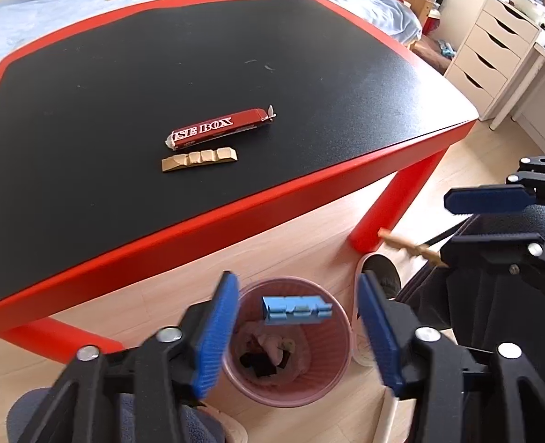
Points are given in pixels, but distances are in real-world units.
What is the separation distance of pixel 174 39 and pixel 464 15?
2.212 metres

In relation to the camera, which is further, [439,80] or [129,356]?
[439,80]

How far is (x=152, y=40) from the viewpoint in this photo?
32.0 centimetres

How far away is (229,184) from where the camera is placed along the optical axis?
21.1 centimetres

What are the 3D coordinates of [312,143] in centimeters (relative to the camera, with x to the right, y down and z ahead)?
(3.5, -6.8, 24.5)

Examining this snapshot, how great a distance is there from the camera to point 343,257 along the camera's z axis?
0.713 metres

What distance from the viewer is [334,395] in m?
0.541

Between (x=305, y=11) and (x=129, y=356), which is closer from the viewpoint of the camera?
(x=129, y=356)

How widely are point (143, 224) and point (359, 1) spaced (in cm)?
94.9

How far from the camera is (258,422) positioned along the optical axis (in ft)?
1.635

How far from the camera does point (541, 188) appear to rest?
0.117 metres

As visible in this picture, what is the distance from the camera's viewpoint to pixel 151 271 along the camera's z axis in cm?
20.1

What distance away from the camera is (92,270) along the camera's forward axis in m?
0.166

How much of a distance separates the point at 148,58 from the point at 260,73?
5.75 inches

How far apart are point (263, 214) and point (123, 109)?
17.6 centimetres

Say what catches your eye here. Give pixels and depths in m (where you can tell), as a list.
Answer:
- table (219,229): 0.206 m
- pink ribbed waste bin (336,365): 0.414 m
- light blue notched plastic block (297,310)
- wooden strip (411,249)

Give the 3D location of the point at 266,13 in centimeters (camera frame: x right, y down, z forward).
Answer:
(-1.8, -35.6, 40.4)

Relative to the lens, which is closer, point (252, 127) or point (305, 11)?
point (252, 127)
